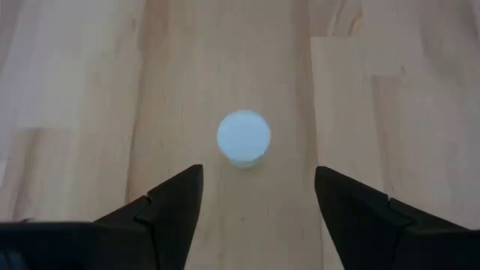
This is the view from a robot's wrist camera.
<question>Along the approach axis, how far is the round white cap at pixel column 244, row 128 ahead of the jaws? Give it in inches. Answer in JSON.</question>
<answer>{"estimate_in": 0.6}</answer>
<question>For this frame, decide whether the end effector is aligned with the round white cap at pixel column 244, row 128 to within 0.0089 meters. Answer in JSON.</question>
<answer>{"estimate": false}</answer>
